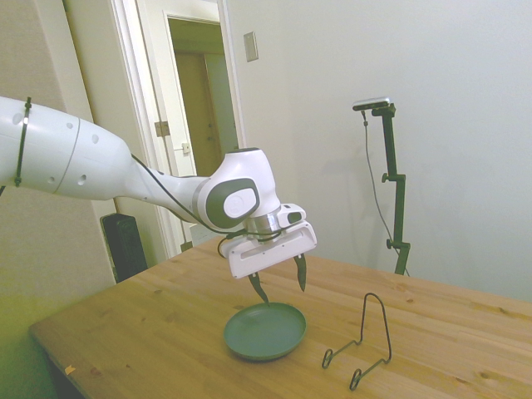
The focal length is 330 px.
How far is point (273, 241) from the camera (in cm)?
69.1
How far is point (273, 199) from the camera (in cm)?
65.0
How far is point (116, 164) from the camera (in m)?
0.449
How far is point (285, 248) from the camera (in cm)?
70.0
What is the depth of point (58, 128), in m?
0.403
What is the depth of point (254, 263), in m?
0.687
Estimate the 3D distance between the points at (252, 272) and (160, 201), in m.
0.239
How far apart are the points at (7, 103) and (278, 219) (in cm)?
45.0
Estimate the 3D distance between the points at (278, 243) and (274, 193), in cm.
11.2
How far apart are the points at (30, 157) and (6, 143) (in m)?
0.026
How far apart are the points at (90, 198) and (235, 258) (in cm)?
30.8
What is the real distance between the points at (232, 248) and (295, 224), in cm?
13.9
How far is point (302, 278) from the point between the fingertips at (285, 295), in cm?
5.5
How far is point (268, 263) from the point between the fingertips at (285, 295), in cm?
10.5
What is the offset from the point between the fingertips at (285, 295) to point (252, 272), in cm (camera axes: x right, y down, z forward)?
-7.3, -6.4, -4.9
